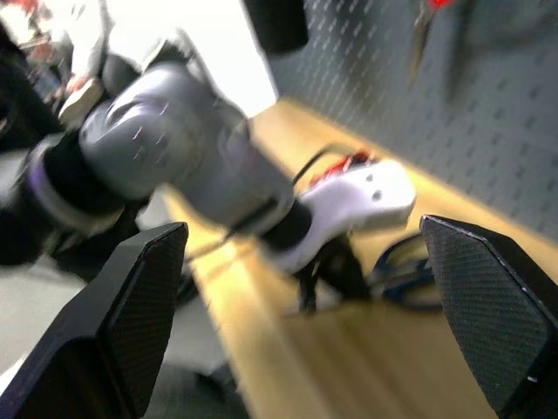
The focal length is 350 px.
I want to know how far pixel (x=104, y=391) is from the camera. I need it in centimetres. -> About 6.2 centimetres.
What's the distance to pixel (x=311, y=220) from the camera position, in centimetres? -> Close to 26.4 centimetres.
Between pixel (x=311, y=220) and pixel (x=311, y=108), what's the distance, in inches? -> Around 16.0 inches, point to point.
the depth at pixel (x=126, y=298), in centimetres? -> I'd estimate 6.5 centimetres.
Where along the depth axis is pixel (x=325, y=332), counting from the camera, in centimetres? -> Somewhere near 30.7 centimetres.
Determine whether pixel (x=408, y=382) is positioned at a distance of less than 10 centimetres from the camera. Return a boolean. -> False
